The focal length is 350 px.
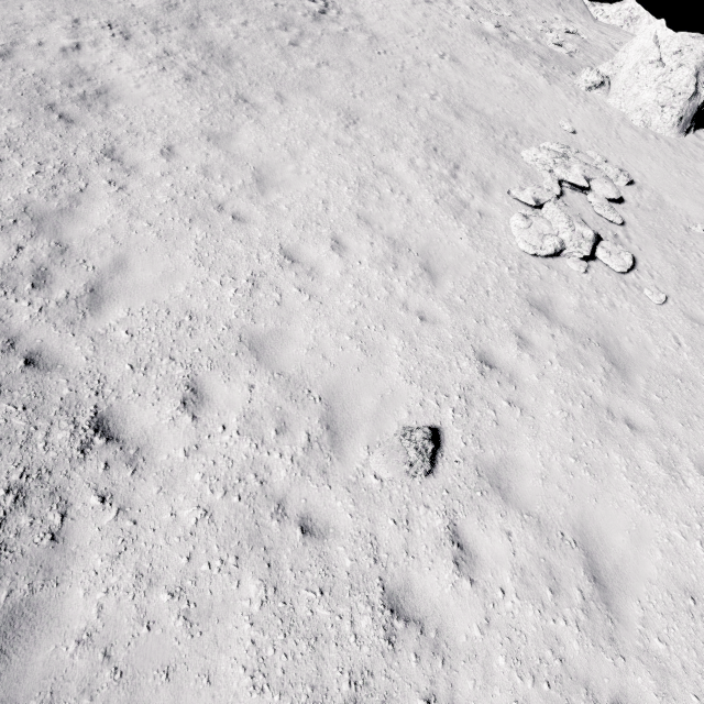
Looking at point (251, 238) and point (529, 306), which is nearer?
point (251, 238)

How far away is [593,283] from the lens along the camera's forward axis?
330 inches

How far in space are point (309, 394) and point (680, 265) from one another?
35.7 ft

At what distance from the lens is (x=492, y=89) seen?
14.0 meters

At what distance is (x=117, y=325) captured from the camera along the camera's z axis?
5238mm

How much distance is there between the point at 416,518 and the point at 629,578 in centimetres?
318

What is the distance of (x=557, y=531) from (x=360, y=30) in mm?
18313

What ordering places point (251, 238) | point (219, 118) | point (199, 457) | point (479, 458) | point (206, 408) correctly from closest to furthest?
1. point (199, 457)
2. point (206, 408)
3. point (479, 458)
4. point (251, 238)
5. point (219, 118)

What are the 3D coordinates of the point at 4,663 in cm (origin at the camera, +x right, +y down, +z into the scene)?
(-305, 274, 310)

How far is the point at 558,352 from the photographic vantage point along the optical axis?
7004 mm

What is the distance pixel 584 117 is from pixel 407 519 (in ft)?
56.9

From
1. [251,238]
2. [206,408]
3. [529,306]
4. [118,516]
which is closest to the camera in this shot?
[118,516]

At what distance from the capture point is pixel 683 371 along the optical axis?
24.3ft

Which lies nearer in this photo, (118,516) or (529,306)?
(118,516)

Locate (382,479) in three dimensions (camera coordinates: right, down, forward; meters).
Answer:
(0.42, 1.78, 4.93)

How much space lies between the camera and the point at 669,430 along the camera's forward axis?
21.3 feet

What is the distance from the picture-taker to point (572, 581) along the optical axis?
4.75 metres

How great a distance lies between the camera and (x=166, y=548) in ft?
12.8

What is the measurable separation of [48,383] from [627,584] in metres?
8.24

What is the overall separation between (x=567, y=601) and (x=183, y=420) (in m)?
5.59

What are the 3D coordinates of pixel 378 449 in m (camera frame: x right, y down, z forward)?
(0.39, 1.41, 5.08)

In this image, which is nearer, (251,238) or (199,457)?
(199,457)

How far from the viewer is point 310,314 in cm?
620
